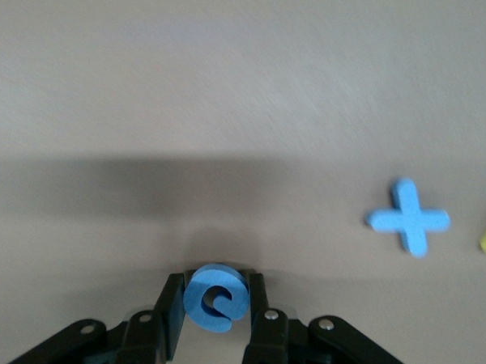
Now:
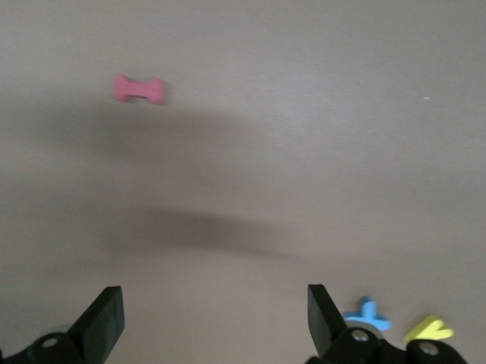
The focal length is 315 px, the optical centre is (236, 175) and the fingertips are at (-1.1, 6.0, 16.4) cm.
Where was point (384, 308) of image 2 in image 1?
[431, 195]
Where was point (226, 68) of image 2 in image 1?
out of view
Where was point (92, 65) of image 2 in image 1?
out of view
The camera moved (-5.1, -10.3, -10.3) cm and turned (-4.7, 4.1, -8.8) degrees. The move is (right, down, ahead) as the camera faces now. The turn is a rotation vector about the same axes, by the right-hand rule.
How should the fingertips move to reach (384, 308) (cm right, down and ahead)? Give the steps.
Same point in image 1: (431, 195)
Lens distortion: small
With the camera's turn undone = (431, 195) rotated by (4.7, -4.1, 8.8) degrees = (397, 196)
Disparity in y = 196 − 308 = -112 px
Pixels from centre = 196 − 175 = 21 px
Depth = (focal length × move down − pixels from centre × move ahead) ÷ disparity = (315 × (-10.3) − 21 × (-10.3)) ÷ (-112) = (-3244.5 − (-216.3)) ÷ (-112) = -3028.2 ÷ (-112) = 27.0 cm
Right of the camera ≈ 12.8 cm
Down from the camera ≈ 11.5 cm
From the fingertips = (right, down, depth) − fingertips = (12.8, 11.5, 27.0) − (-1.1, 6.0, 16.4) = (13.9, 5.5, 10.6) cm
Would the fingertips close on that exact spot? no
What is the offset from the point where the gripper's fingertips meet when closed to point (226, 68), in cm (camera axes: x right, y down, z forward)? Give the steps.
Same point in image 1: out of view, so can't triangulate
Estimated depth ≈ 22.0 cm
Right of the camera = (x − centre x) × depth ÷ focal length = (226 − 236) × 22.0 ÷ 315 = -0.7 cm
Down from the camera = (y − centre y) × depth ÷ focal length = (68 − 175) × 22.0 ÷ 315 = -7.5 cm
From the fingertips = (right, down, depth) − fingertips = (-0.7, -7.5, 22.0) − (-1.1, 6.0, 16.4) = (0.4, -13.5, 5.6) cm
Would the fingertips close on that exact spot? no
